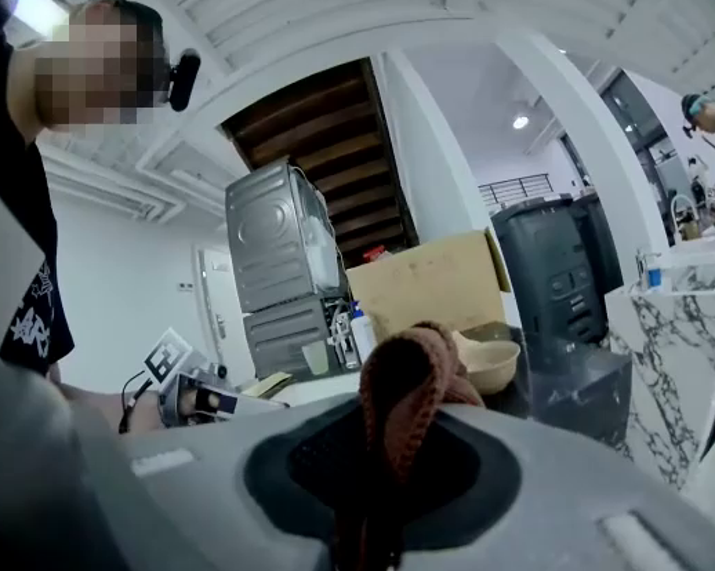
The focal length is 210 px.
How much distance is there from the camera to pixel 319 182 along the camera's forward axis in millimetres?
2034

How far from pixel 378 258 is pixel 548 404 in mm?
920

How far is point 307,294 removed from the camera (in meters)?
1.06

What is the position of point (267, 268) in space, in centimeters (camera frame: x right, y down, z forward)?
(-49.6, -9.5, 111.5)

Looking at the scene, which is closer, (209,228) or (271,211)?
(271,211)

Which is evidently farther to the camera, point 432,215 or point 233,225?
point 432,215

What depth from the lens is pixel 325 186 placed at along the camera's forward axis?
2.02m

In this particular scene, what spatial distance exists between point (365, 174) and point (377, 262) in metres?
1.59

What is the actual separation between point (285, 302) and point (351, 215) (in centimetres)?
162.5

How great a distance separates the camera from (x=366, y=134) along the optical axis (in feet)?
5.64

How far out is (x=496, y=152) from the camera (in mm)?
4275

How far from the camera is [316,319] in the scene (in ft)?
3.39

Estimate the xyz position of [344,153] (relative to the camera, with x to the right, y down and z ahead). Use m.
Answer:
(-0.142, -1.212, 1.757)

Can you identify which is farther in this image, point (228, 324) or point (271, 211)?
point (228, 324)

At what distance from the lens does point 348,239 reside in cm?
266.6

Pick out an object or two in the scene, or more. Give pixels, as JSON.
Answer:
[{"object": "brown cloth", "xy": [406, 386]}]

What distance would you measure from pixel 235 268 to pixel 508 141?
20.776 ft

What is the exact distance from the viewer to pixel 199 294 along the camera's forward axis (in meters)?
2.35
